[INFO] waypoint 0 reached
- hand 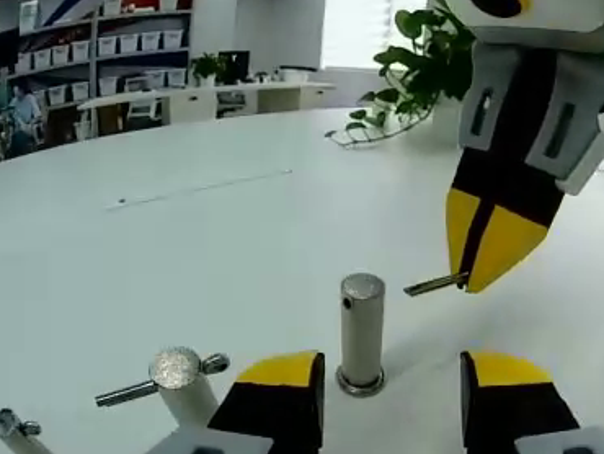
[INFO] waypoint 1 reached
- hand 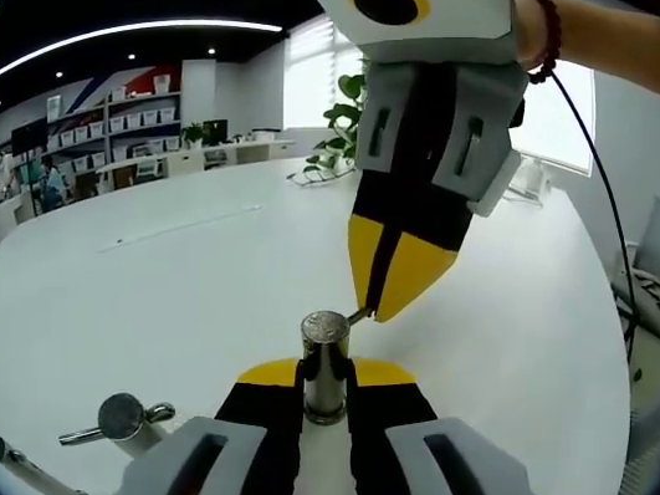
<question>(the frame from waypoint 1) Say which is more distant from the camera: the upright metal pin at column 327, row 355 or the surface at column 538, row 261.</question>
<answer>the surface at column 538, row 261</answer>
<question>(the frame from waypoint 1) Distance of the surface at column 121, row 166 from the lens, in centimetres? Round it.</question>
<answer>203 centimetres</answer>
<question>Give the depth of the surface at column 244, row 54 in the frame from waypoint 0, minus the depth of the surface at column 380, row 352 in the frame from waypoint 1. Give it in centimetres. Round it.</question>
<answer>321 centimetres</answer>
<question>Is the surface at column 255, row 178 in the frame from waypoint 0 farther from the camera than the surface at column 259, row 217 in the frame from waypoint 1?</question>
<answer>yep</answer>
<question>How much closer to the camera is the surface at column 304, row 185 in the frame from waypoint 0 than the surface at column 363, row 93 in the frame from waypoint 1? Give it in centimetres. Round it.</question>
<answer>19 centimetres</answer>
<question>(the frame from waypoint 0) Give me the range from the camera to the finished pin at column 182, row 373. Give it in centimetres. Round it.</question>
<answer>10 centimetres</answer>
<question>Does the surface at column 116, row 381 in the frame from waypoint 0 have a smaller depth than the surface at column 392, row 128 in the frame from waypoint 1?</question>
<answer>nope</answer>
